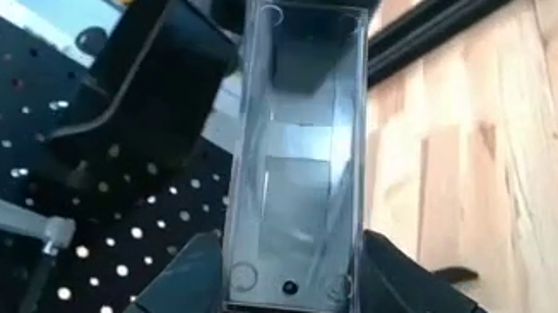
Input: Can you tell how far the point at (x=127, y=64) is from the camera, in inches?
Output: 11.8 in
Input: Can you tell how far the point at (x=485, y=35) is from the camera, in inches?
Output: 22.5 in
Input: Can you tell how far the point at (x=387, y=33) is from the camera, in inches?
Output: 27.5 in
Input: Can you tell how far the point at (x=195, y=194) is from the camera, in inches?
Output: 14.4 in
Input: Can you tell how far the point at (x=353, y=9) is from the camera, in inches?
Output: 4.7 in
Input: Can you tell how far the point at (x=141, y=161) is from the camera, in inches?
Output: 9.2 in
